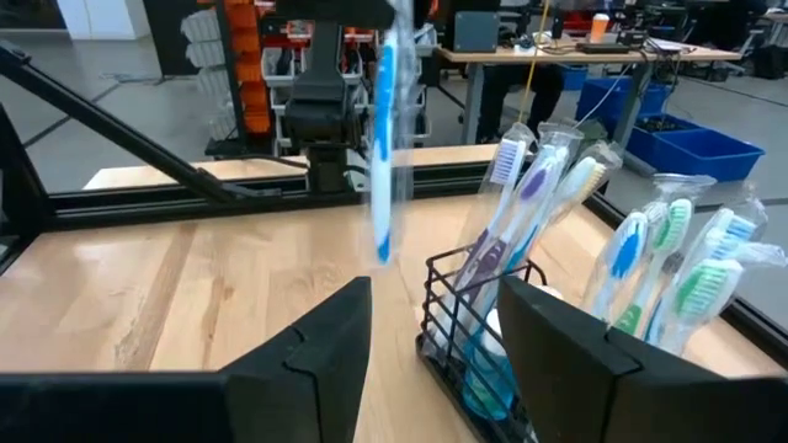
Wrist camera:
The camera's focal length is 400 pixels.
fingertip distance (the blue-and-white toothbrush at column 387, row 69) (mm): 141
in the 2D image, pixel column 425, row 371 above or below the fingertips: below
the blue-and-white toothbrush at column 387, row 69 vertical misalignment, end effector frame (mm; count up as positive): 58
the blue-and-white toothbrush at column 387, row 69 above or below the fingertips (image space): above
